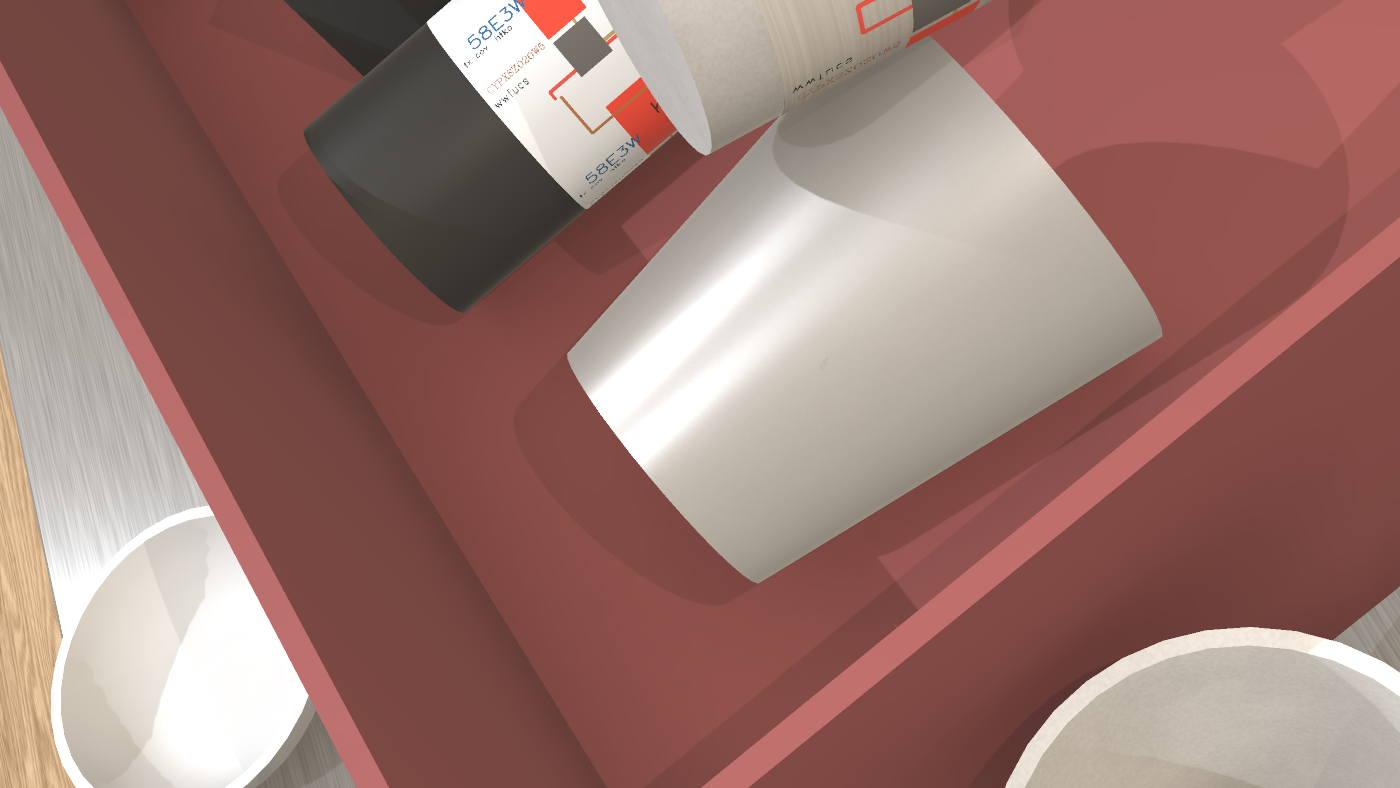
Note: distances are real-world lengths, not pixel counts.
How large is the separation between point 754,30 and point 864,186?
0.163ft

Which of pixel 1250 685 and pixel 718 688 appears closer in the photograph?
pixel 1250 685

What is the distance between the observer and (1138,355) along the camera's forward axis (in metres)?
0.435

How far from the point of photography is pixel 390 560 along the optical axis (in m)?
0.429

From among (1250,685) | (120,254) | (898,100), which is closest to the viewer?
(1250,685)

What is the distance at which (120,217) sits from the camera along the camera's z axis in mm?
440

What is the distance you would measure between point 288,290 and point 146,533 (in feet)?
0.242

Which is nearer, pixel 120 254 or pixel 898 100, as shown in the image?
pixel 898 100

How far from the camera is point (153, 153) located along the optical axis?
0.510 m

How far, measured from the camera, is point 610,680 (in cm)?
45.7

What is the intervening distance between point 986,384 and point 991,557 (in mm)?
88

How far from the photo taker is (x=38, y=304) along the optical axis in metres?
0.589

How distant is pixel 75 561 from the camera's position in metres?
0.543

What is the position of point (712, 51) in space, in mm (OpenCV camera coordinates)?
(2, -58, 339)

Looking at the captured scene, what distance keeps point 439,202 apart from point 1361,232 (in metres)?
0.206

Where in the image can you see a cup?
(857, 313)

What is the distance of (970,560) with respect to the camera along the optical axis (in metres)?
0.433

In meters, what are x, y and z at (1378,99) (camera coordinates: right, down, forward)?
(0.147, -0.064, 0.436)
